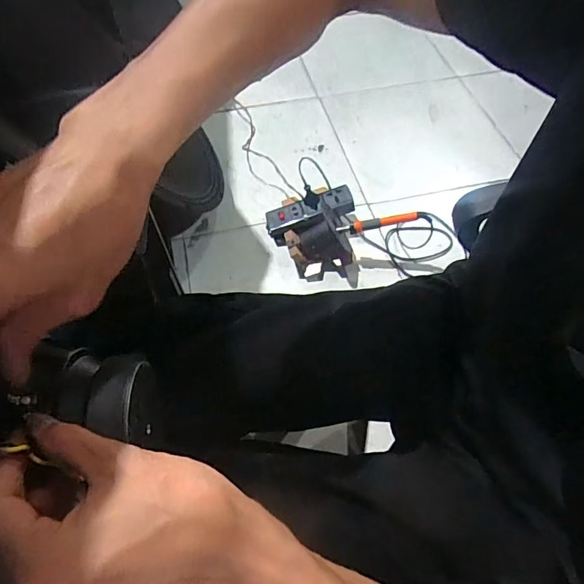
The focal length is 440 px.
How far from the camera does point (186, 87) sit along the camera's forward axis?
0.229 metres

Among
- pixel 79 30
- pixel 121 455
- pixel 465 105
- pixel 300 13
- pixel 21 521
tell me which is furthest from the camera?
pixel 465 105

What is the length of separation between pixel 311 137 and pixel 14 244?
3.028 feet

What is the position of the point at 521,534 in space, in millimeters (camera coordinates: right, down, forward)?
(187, 197, 357)

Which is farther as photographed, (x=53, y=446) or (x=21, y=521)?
(x=53, y=446)

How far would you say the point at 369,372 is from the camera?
409 millimetres

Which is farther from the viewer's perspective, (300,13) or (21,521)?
(300,13)

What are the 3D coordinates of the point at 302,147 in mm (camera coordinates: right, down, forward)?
(25, -331, 1010)

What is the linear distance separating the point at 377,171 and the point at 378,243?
0.669 ft

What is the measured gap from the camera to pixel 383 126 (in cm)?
105.3

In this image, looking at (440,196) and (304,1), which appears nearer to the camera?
(304,1)

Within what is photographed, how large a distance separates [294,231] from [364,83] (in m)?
0.542

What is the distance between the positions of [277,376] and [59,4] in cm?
33.3

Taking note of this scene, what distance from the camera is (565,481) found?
33.4 cm

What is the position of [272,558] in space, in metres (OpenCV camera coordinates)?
(-0.009, 0.123, 0.205)

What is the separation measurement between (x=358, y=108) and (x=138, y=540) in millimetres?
1073

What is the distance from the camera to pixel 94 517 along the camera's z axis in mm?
182

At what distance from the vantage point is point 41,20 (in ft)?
1.040

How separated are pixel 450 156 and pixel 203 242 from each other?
1.934 ft

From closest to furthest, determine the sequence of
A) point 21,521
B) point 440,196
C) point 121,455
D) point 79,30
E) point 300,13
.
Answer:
point 21,521 < point 121,455 < point 300,13 < point 79,30 < point 440,196

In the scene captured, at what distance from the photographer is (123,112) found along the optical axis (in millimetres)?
212

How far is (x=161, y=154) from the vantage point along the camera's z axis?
0.223 metres

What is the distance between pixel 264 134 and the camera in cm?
103.4
